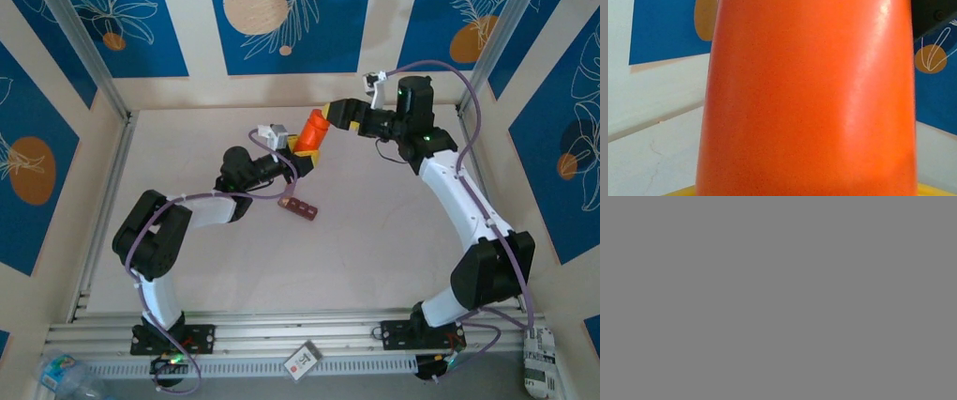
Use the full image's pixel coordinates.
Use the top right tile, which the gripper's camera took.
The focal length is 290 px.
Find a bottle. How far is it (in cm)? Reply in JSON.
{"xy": [807, 95], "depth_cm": 5.4}
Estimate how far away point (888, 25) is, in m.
0.06
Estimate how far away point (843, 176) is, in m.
0.05
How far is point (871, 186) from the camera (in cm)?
5.4
